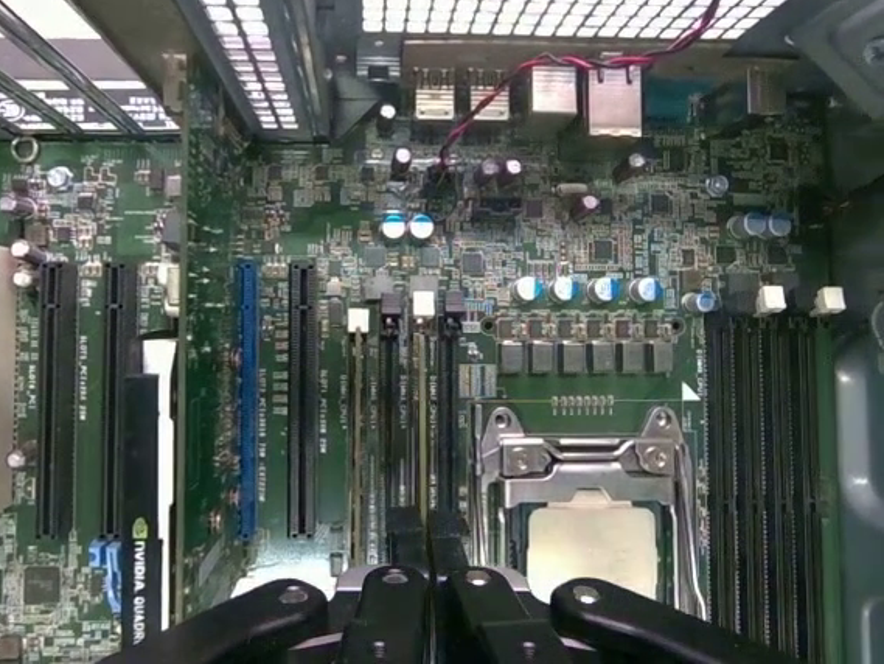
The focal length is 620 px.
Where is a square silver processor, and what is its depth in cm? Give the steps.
Position in the image: (592, 548)
Edges: (528, 546), (657, 542)
Size in the image = sqrt((657 - 528)^2 + (546 - 542)^2) = 129 px
Physical size ≈ 4.3 cm
Distance from the camera = focal length * physical size / size in the image = 620 * 4.3 / 129 = 20.7 cm
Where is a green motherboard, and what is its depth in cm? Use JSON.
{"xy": [278, 230], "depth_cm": 21.2}
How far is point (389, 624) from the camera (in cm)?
9.4
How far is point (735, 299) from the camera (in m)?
0.196
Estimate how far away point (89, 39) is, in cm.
14.2
